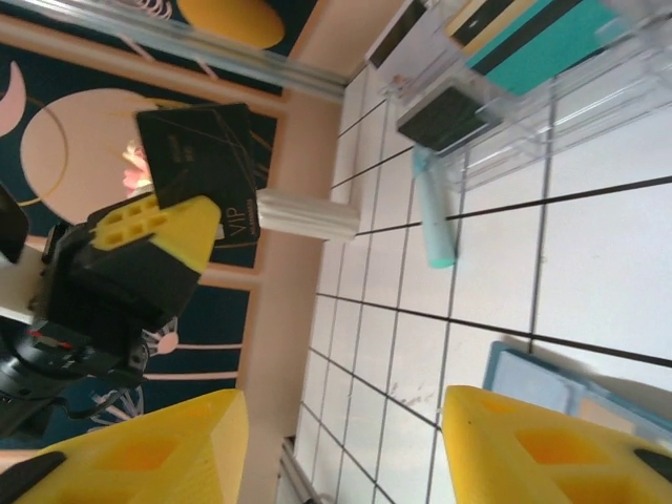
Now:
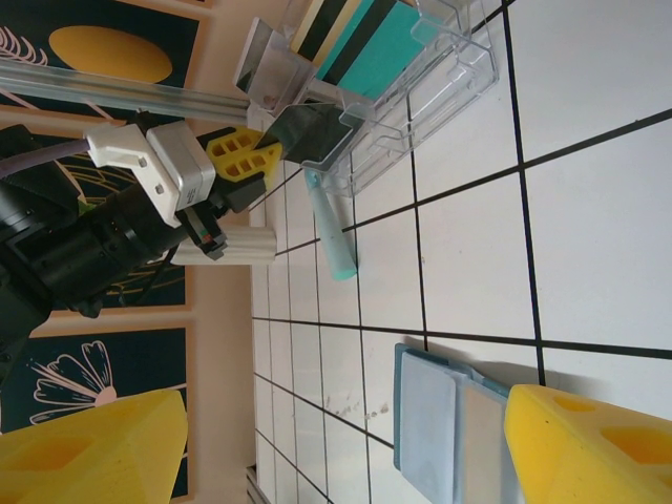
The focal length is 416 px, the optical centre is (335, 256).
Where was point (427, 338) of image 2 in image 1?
[534, 341]
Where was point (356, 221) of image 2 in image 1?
[463, 211]
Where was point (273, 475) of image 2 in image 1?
[314, 450]
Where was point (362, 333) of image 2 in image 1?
[450, 325]
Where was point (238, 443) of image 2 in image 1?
[281, 412]
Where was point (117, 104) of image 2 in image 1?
[222, 64]
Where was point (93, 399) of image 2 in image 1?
[157, 341]
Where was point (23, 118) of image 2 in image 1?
[139, 66]
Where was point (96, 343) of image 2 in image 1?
hidden
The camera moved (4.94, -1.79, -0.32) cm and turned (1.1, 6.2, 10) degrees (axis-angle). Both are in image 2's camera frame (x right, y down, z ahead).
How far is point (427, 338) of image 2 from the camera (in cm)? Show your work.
Same point in image 1: (534, 341)
Lens distortion: small
With the camera's turn undone = (534, 341) rotated by (-1.1, -6.2, -10) degrees = (494, 315)
Parallax in x = 494 - 427 = 67 px
Pixels from centre = 494 - 335 = 159 px
Depth = (focal length * move right - pixels from centre * move ahead) / parallax = (416 * 4.94 - 159 * (-0.32)) / 67 = (2055.04 - (-50.88)) / 67 = 2105.92 / 67 = 31.4 cm
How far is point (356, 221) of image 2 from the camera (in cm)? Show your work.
Same point in image 1: (463, 211)
Lens distortion: small
With the camera's turn undone = (463, 211) rotated by (-1.1, -6.2, -10) degrees = (406, 203)
Parallax in x = 406 - 356 = 50 px
Pixels from centre = 406 - 335 = 71 px
Depth = (focal length * move right - pixels from centre * move ahead) / parallax = (416 * 4.94 - 71 * (-0.32)) / 50 = (2055.04 - (-22.72)) / 50 = 2077.76 / 50 = 41.6 cm
